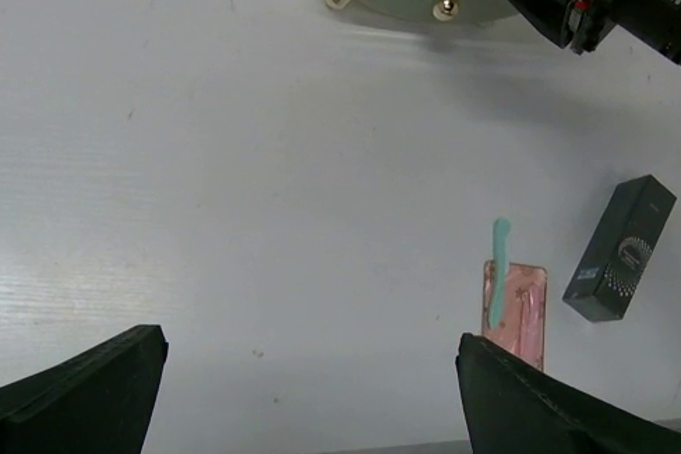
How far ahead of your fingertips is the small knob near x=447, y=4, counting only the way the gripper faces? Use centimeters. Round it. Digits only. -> 38
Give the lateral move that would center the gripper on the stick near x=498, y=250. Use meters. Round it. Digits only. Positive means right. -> +0.16
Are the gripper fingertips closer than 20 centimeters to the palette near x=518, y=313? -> No
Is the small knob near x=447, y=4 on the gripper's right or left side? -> right
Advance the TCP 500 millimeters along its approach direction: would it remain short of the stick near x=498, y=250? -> No
